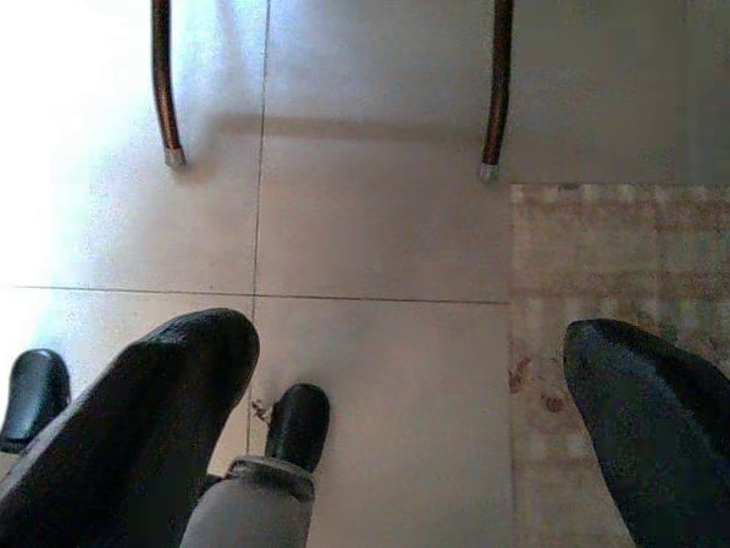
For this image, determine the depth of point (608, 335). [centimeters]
8.7 centimeters.
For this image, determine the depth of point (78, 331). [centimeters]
65.4 centimeters.
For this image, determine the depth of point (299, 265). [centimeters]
66.8 centimeters.
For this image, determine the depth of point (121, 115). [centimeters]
67.8 centimeters.
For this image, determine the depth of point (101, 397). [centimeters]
6.4 centimeters.
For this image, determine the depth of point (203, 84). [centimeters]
68.3 centimeters.
